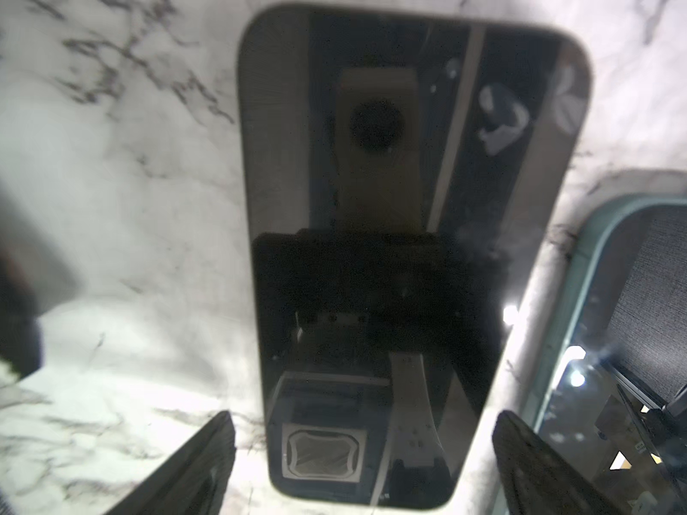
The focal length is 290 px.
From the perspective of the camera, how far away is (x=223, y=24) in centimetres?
6.4

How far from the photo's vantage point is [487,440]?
0.344 feet

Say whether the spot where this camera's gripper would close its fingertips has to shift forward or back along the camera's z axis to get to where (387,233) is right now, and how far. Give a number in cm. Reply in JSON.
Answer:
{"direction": "back", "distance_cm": 1.9}

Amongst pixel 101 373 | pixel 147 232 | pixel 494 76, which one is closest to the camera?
pixel 494 76

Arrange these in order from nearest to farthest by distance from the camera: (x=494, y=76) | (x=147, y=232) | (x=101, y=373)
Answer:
1. (x=494, y=76)
2. (x=147, y=232)
3. (x=101, y=373)

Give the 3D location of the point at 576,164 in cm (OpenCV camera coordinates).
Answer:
(5.8, -2.2, 6.8)

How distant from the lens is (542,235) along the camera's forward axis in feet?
0.239

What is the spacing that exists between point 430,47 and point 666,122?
0.058 meters

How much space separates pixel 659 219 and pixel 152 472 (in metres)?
0.139

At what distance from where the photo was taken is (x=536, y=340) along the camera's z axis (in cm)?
8.7

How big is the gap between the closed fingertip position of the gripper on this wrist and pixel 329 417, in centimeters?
1.2

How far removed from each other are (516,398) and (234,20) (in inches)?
5.08

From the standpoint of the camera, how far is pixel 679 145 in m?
0.065

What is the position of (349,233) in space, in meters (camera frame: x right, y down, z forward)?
(0.002, -0.006, 0.077)

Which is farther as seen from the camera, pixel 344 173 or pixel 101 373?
pixel 101 373

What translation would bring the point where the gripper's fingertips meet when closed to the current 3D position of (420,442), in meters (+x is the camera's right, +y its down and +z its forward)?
(0.022, 0.010, 0.007)

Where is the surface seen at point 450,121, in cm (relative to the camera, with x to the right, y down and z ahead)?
(2.5, -2.9, 6.6)

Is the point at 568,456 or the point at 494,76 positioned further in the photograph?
the point at 568,456

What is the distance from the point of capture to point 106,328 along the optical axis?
96mm

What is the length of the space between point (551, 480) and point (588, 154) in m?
0.072

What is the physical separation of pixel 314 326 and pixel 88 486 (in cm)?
13.3

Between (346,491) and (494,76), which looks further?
(346,491)

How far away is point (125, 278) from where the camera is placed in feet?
0.291

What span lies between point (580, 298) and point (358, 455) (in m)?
0.089

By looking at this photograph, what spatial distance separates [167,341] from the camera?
97 millimetres

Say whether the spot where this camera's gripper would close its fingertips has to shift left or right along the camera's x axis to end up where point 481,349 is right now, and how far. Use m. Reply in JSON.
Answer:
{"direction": "right", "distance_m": 0.037}

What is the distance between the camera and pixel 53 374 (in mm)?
106
